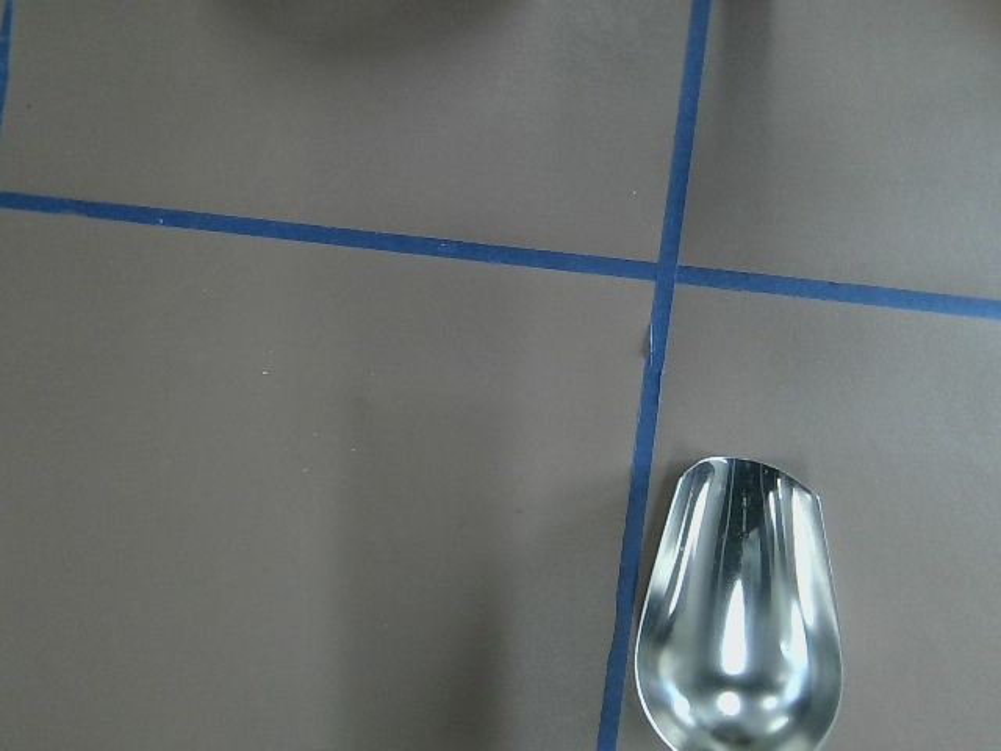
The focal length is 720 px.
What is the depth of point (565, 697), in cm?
39.1
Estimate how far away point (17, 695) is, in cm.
41.6
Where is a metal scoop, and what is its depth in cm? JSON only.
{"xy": [739, 642], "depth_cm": 36.5}
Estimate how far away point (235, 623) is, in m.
0.41
